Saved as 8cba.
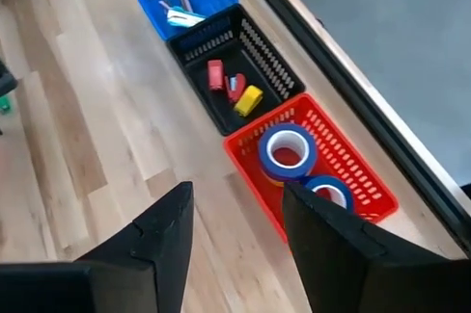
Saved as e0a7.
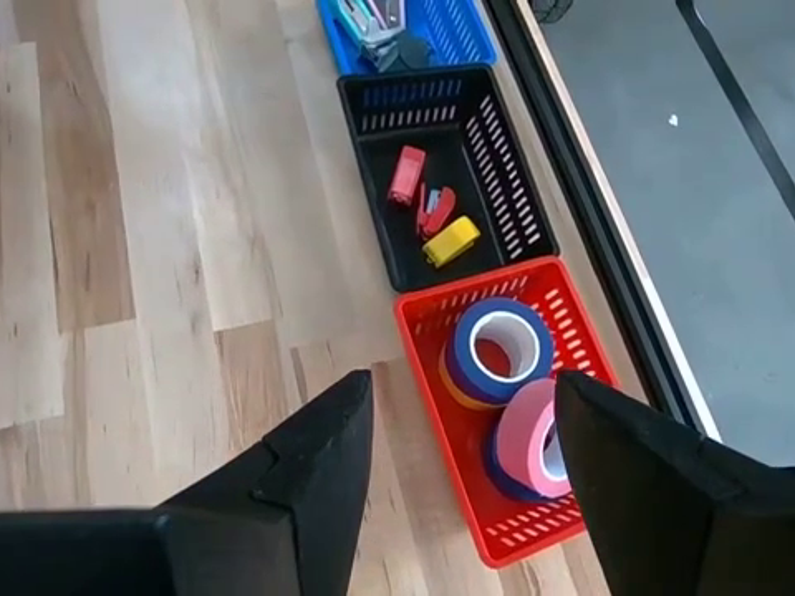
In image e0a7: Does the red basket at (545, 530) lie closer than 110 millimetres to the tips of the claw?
No
